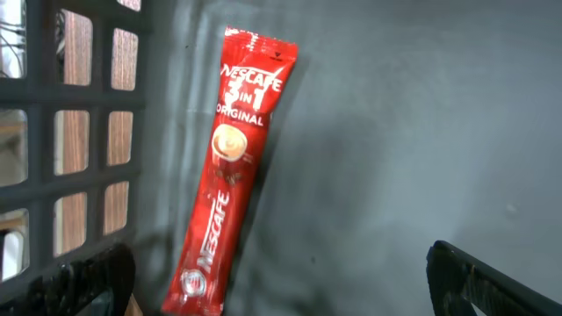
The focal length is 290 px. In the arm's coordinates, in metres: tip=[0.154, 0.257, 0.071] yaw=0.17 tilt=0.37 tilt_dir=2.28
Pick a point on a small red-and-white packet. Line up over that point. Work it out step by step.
Small red-and-white packet: pixel (258, 60)
Going straight down, the gripper lands at: (301, 206)
Gap right in the image ≈ -0.021 m
Gap up in the image ≈ 0.075 m
Image right, in the arm's axes = (cos(yaw), sin(yaw)) = (cos(0.17), sin(0.17)) = (0.986, 0.169)
Image up, in the arm's axes = (-sin(yaw), cos(yaw)) = (-0.169, 0.986)
Move = gap right × image right + gap up × image up = -0.021 × (0.986, 0.169) + 0.075 × (-0.169, 0.986) = (-0.033, 0.070) m
Goal = tip + move = (0.154, 0.257) + (-0.033, 0.070) = (0.121, 0.327) m
Distance to move = √((-0.033)² + 0.070²) = 0.077 m
Lined up already (within 0.02 m)? 0.077 ≥ 0.02, so no
